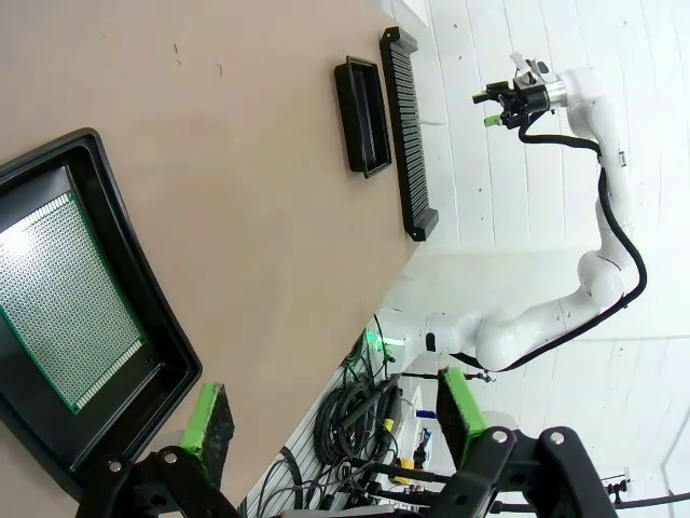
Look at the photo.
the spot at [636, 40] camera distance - 132.6 centimeters
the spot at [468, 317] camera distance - 103.3 centimeters
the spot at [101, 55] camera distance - 20.3 centimeters
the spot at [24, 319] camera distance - 16.6 centimeters
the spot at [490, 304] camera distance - 201.1 centimeters
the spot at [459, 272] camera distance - 204.0 centimeters
